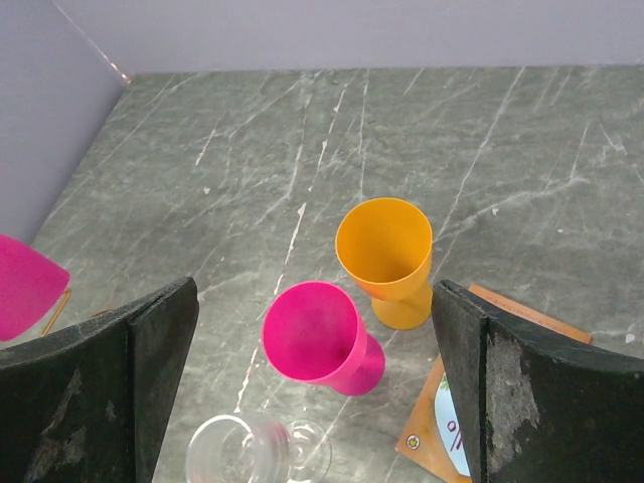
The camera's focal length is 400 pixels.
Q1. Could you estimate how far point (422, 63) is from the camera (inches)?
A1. 25.1

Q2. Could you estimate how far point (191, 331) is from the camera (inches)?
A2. 5.5

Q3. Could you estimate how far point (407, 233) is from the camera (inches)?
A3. 15.3

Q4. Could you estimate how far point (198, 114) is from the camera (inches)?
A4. 29.1

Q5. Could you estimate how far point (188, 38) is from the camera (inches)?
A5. 28.6

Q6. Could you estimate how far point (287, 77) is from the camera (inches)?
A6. 28.2

